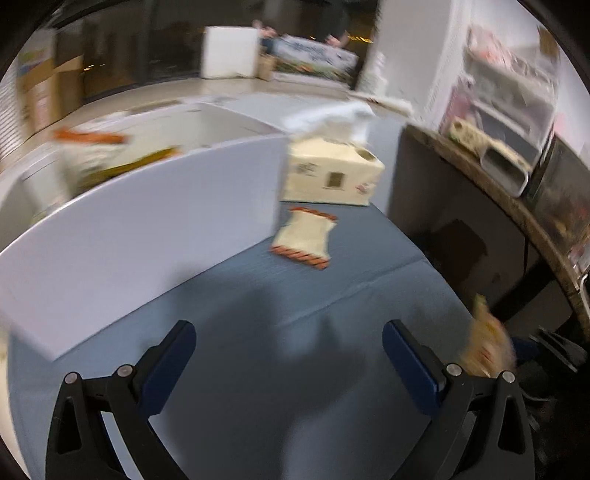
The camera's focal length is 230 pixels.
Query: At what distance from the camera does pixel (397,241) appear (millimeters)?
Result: 293 millimeters
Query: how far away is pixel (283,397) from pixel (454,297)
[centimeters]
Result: 24.5 centimeters
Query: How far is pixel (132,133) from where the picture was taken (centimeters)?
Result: 21.9 centimeters
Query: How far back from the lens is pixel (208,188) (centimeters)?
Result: 15.6 centimeters
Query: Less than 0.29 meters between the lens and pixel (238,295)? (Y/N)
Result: Y
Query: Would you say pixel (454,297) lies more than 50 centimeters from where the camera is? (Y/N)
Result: N
